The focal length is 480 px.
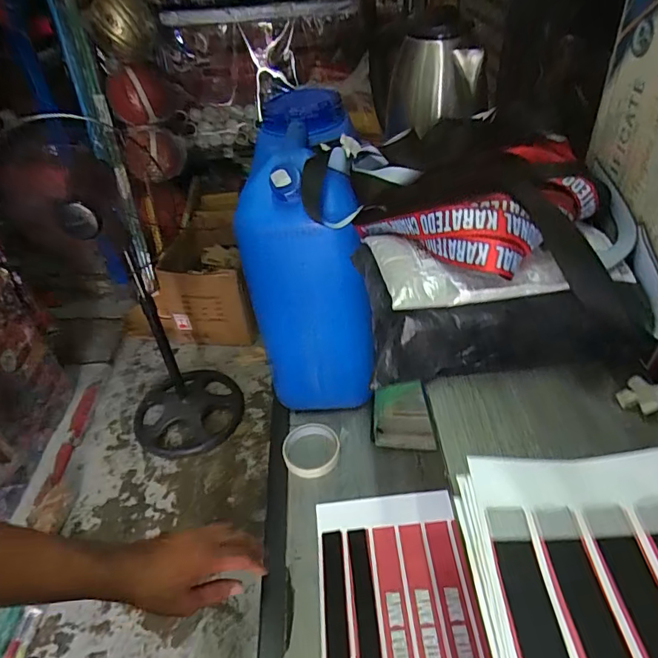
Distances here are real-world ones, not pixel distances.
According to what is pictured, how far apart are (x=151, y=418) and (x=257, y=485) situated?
52.9 centimetres

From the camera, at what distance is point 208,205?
260.5cm

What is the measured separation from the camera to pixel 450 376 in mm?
460

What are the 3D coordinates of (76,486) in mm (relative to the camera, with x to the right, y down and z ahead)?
(-856, 534, 1635)

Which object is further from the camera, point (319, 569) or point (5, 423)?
point (5, 423)

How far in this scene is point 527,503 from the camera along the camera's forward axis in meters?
0.329

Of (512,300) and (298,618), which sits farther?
(298,618)

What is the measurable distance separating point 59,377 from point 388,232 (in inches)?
69.99

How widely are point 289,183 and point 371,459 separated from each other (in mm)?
428

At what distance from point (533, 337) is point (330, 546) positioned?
1.279 ft

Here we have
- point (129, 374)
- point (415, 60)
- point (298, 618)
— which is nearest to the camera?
point (298, 618)

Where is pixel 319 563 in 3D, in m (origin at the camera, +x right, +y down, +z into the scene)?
(-0.012, 0.306, 0.630)

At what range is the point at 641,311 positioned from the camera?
1.388 ft

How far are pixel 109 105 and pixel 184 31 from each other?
0.497m

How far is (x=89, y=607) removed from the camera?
52.60 inches

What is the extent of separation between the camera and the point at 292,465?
72.7 cm

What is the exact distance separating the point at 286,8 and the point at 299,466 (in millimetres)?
1963

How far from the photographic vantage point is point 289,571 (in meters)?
0.627

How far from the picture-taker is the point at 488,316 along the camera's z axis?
16.37 inches

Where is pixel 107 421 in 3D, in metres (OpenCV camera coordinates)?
(-0.854, 0.356, 1.864)

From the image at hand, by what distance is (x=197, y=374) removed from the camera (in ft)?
6.705

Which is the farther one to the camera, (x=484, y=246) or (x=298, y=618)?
(x=298, y=618)

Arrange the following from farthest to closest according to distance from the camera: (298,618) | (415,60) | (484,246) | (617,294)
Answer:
(415,60) > (298,618) > (617,294) > (484,246)
